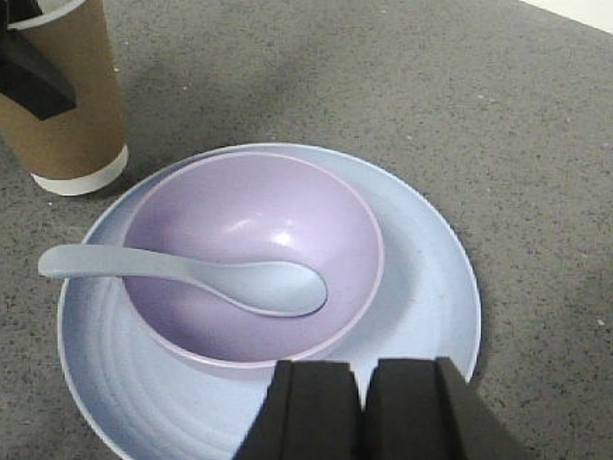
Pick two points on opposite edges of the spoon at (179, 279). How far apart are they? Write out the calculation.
Physical size ≈ 15.2 cm
Endpoints: (38, 266), (326, 293)
Size in pixels = √((326 - 38)² + (293 - 266)²) = 289 px
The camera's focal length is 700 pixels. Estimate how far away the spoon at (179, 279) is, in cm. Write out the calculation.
Distance = focal length × physical size / size in pixels = 700 × 15.2 / 289 = 36.8 cm
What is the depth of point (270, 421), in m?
0.094
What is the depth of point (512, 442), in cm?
8.9
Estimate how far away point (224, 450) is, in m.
0.345
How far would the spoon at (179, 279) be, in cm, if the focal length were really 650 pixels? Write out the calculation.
Distance = focal length × physical size / size in pixels = 650 × 15.2 / 289 = 34.2 cm
